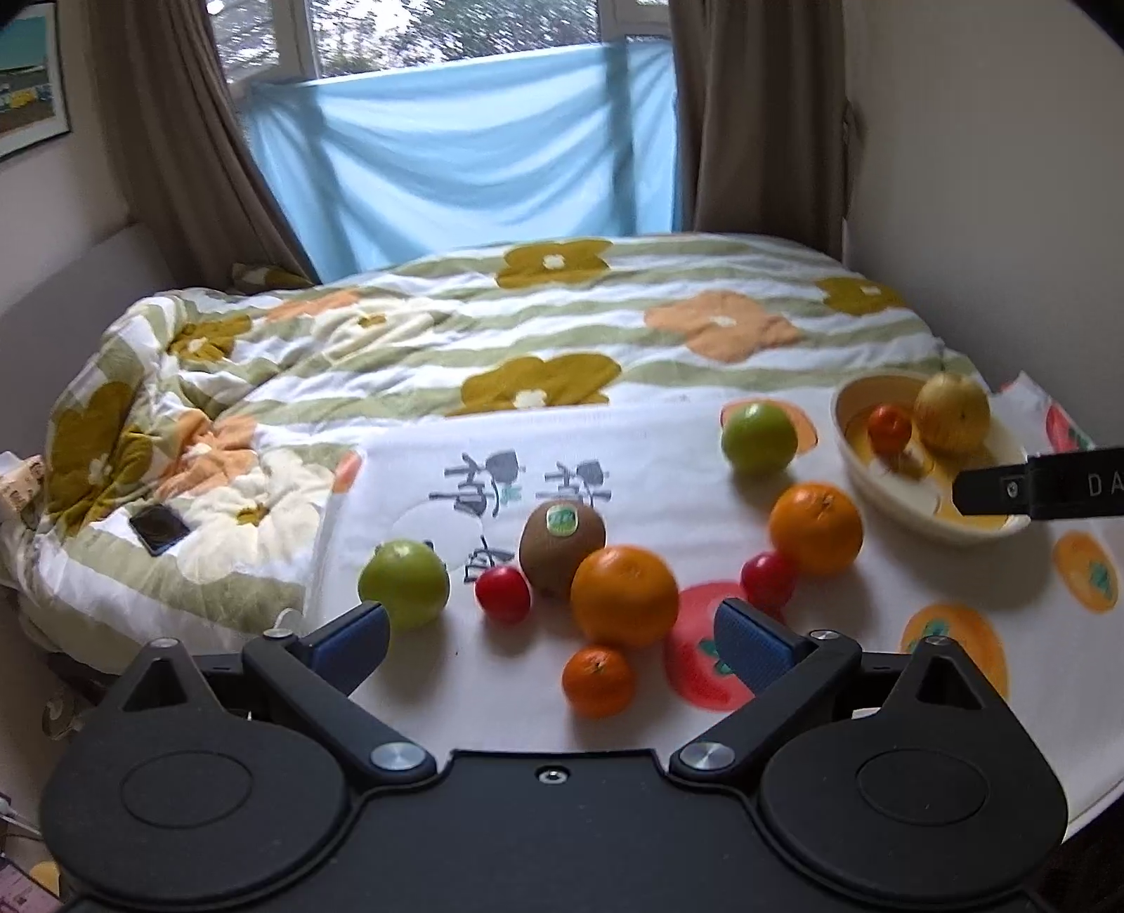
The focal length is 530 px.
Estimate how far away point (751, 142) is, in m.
1.186
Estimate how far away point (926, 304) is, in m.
1.020
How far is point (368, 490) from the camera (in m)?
0.393
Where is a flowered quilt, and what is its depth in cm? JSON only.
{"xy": [228, 410], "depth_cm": 89.2}
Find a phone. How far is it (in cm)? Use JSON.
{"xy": [158, 524], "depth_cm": 66.5}
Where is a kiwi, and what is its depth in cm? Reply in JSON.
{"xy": [563, 534], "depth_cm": 29.8}
